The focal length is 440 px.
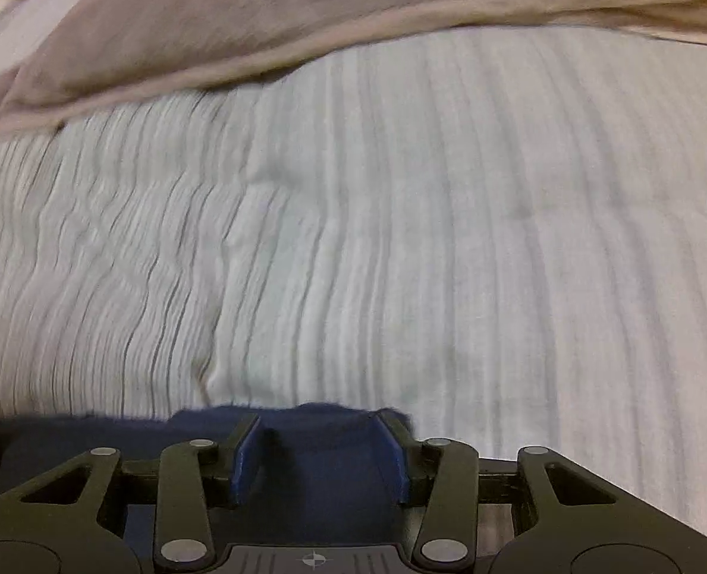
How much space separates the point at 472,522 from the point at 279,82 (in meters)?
0.334

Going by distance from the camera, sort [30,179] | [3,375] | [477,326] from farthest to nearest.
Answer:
[30,179]
[3,375]
[477,326]

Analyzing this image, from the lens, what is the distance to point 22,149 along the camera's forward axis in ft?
1.019

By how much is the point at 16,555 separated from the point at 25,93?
0.445 meters

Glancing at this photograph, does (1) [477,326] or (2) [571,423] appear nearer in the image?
(2) [571,423]

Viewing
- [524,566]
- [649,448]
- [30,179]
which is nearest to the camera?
[524,566]

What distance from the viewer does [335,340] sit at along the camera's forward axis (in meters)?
0.209

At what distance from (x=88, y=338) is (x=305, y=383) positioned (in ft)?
0.482

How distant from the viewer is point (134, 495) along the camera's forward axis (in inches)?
2.98

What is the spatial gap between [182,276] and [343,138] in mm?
133

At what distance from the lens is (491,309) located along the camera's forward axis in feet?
0.645

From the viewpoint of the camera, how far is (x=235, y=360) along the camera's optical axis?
8.47 inches

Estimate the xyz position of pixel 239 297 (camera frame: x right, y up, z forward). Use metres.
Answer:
(-0.063, -0.006, 0.239)

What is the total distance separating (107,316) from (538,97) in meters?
0.302

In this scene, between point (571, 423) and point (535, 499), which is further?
point (571, 423)

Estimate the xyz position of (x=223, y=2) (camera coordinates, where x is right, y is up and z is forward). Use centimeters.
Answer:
(-9.8, 23.5, 29.5)

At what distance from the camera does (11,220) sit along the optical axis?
0.983 feet

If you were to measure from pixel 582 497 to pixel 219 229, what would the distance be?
0.250 metres

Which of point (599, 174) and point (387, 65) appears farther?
point (387, 65)

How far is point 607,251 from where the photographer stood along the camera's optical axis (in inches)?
7.57

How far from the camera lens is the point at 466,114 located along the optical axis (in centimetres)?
25.1

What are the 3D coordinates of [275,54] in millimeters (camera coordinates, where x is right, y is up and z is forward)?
(-58, 187, 314)

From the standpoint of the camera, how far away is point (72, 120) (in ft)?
1.074
